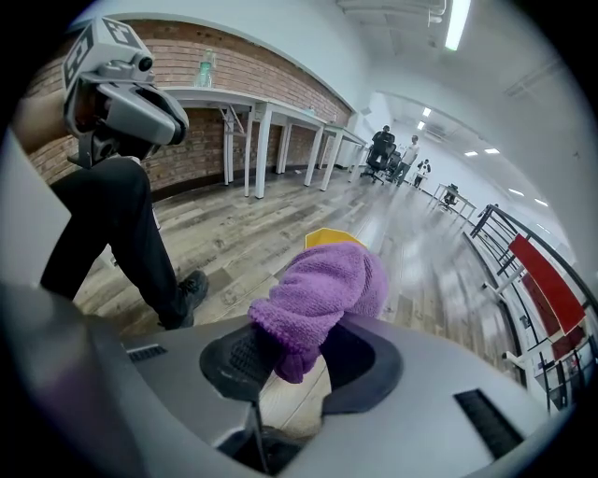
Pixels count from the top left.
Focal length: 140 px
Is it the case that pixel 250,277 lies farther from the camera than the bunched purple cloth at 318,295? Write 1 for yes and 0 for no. 1
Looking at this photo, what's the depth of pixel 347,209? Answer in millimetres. 1386
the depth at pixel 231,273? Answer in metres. 0.593
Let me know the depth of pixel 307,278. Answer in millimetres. 87
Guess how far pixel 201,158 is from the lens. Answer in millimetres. 1009
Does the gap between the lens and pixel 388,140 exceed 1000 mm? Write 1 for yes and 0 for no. 1
